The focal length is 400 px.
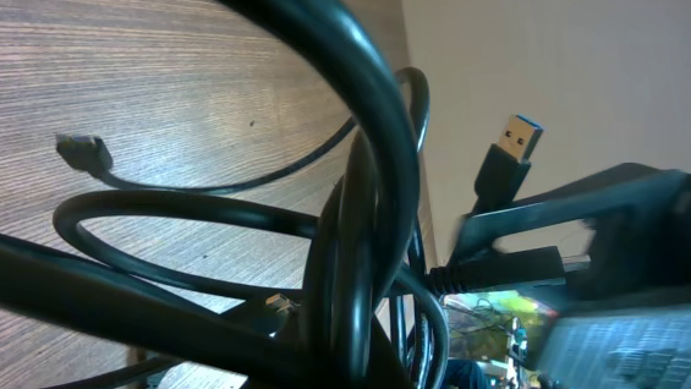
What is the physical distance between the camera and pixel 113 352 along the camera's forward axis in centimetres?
24.5

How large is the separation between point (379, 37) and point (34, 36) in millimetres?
527

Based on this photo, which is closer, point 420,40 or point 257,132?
point 257,132

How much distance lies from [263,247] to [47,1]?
245 mm

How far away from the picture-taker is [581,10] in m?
0.653

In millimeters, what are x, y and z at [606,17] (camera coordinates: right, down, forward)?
(421, -286, 643)

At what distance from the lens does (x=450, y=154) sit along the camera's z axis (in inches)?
32.25

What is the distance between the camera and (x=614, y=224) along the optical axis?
14.8 centimetres

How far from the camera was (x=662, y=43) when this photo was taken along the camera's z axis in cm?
62.6

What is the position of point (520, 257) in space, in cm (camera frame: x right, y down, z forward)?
(6.5, 2.3, 15.0)

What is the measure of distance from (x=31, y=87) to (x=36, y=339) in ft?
0.449

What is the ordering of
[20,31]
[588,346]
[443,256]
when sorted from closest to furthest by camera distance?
[588,346]
[20,31]
[443,256]

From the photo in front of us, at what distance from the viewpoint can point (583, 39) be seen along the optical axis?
0.664 m

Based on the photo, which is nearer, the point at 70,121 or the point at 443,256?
the point at 70,121

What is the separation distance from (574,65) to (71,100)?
0.735 m

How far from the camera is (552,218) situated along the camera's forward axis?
142 mm

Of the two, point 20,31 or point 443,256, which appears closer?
point 20,31

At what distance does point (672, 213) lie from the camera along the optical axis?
14.6 centimetres

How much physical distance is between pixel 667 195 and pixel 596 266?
3.5 centimetres

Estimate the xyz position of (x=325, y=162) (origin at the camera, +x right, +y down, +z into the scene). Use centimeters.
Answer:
(-2.4, -4.0, 48.7)

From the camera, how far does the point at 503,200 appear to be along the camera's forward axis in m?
0.140

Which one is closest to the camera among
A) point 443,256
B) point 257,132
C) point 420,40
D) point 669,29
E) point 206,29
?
point 206,29

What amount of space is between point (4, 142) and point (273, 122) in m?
0.230
